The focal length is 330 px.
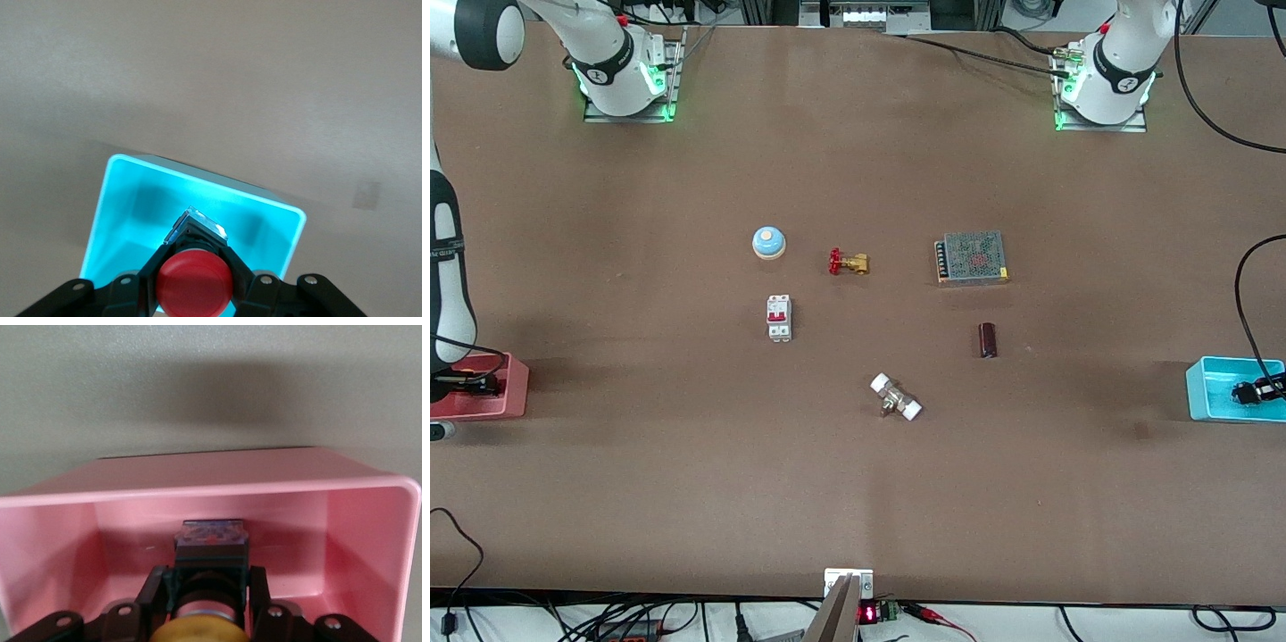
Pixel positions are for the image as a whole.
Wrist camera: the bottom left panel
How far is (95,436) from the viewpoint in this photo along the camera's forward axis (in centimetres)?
17.3

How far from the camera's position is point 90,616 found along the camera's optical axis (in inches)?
6.83

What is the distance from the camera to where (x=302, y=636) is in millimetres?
110

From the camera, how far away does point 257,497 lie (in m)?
0.179

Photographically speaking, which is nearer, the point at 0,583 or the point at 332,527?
the point at 0,583

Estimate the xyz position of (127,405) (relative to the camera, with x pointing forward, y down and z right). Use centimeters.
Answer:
(16.7, -4.0, -4.2)

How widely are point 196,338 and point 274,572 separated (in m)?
0.137

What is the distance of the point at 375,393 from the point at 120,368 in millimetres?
130

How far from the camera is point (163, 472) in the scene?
0.133 meters

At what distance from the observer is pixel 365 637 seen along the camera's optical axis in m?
0.101

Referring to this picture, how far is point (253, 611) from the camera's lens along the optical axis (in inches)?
4.86

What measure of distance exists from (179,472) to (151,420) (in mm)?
50

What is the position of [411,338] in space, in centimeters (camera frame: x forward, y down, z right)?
(15.1, -7.2, 9.9)

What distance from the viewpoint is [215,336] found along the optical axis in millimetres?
154

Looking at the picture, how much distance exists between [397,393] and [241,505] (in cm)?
10.1

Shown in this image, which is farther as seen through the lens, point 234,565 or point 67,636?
point 234,565

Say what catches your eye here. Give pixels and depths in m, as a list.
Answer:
- pink box [365, 542]: 0.143 m

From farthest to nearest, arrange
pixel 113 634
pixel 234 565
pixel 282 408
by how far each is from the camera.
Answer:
pixel 282 408 > pixel 234 565 > pixel 113 634
